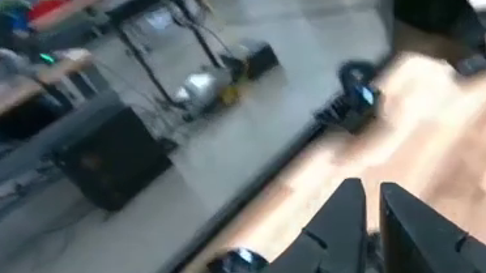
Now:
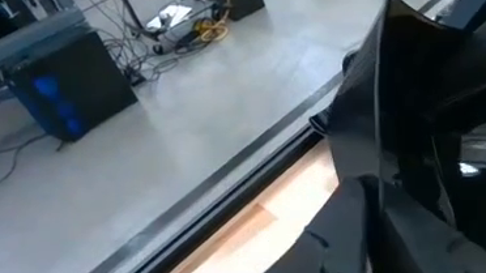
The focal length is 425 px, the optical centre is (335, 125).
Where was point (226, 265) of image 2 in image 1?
[255, 228]
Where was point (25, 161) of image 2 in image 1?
[76, 235]
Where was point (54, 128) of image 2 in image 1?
[100, 200]
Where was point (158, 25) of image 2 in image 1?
[185, 94]
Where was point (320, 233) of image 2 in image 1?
on the gripper
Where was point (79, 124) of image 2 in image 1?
[121, 194]
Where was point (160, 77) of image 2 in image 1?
[191, 141]
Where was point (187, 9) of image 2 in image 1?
[209, 77]
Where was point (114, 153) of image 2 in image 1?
[156, 215]
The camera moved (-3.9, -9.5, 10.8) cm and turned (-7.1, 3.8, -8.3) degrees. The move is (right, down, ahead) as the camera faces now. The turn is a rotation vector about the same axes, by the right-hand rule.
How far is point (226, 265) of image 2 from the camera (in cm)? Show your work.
Same point in image 1: (255, 228)
Lens distortion: small
With the camera's turn undone = (255, 228) rotated by (7.1, -3.8, 8.3) degrees = (217, 160)
Shift in y = 160 - 265 = -105 px
Pixels from centre = 160 - 125 = 35 px
Depth = (focal length * move down - pixels from centre * move ahead) / shift = (425 * (-9.5) - 35 * 10.8) / (-105) = (-4037.5 - 378) / (-105) = -4415.5 / (-105) = 42.1 cm
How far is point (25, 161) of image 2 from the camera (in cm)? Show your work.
Same point in image 1: (76, 235)
Lens distortion: small
With the camera's turn undone = (76, 235) rotated by (7.1, -3.8, 8.3) degrees = (31, 143)
Shift in y = 143 - 161 = -18 px
Pixels from centre = 143 - 125 = 18 px
Depth = (focal length * move down - pixels from centre * move ahead) / shift = (425 * (-9.5) - 18 * 10.8) / (-18) = (-4037.5 - 194.4) / (-18) = -4231.9 / (-18) = 235.1 cm
